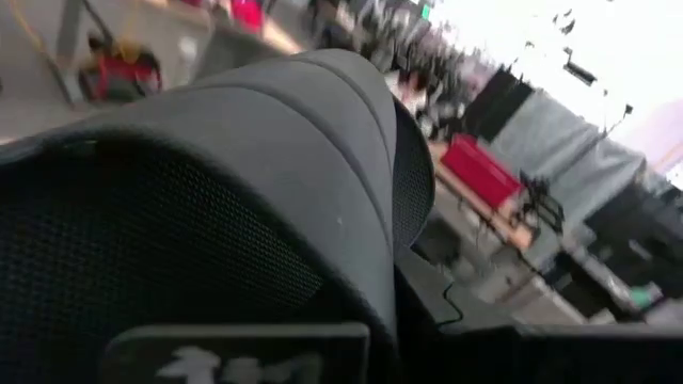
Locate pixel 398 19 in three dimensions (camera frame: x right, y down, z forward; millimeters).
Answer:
(828, -2589, 5104)

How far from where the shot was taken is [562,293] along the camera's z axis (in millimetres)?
2323

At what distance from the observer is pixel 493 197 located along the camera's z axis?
231.5 cm

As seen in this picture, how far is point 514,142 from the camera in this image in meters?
3.974

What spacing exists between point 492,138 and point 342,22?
2984mm

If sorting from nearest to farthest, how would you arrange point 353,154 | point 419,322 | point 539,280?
point 419,322
point 353,154
point 539,280

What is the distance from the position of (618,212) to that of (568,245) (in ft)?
1.116

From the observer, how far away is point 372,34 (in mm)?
5297

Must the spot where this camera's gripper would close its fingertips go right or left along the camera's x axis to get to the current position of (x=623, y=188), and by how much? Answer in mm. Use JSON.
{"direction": "right", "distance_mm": 1686}

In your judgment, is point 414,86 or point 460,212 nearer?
point 460,212

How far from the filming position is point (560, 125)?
12.265 feet

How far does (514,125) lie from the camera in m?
3.994

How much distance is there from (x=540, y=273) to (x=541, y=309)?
34.5 centimetres

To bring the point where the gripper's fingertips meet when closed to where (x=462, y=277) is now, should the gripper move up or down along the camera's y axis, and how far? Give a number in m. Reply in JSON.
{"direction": "down", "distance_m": 0.618}

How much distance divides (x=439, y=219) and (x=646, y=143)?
2676 mm

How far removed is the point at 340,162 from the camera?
0.080m

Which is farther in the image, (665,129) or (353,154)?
(665,129)

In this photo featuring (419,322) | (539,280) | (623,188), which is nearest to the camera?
(419,322)

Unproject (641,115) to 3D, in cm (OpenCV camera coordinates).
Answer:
(304.7, -79.7, 348.1)

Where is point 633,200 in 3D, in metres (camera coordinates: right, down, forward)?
(1.720, 0.036, 2.022)

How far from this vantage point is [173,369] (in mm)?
35

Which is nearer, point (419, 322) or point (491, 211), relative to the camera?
point (419, 322)

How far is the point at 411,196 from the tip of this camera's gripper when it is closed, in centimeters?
4.6

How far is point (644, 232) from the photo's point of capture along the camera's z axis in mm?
1980

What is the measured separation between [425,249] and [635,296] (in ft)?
4.045

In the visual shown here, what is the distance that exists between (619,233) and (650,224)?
0.151 metres

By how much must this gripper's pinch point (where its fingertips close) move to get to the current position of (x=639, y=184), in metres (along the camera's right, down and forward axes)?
(1.753, -0.078, 1.919)
